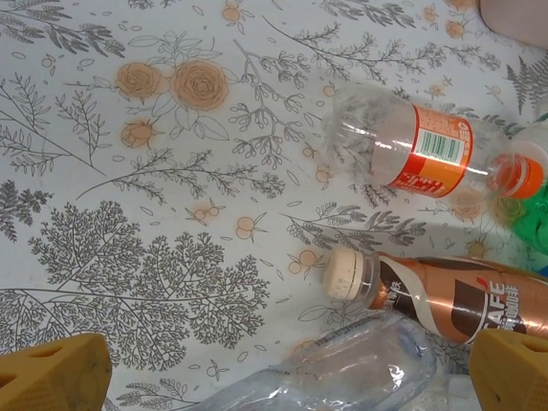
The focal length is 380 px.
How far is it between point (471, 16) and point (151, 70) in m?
0.291

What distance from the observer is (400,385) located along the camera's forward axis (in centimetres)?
20.5

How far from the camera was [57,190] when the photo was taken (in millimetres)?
232

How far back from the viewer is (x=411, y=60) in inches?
12.45

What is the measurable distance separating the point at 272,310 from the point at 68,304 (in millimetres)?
121

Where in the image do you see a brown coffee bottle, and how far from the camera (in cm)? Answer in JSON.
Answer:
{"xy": [457, 301], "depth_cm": 21.9}

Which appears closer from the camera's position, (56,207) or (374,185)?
(56,207)

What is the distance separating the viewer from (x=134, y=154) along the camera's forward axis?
247 mm

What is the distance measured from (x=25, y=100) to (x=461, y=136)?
277 millimetres

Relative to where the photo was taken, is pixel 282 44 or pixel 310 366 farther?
pixel 282 44

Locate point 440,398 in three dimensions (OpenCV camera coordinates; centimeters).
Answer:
(10.8, 12.5, 23.8)

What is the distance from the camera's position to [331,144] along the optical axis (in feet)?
0.813

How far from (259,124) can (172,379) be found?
0.176 m

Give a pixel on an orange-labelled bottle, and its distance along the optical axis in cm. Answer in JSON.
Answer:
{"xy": [410, 148], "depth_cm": 23.0}

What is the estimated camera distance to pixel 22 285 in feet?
0.710

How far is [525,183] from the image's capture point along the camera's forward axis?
0.262m

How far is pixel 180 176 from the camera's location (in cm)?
25.1

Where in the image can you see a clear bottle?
[333, 378]

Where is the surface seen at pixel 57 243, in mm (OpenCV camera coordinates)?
(-129, 23, 225)

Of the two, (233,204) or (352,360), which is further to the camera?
(233,204)
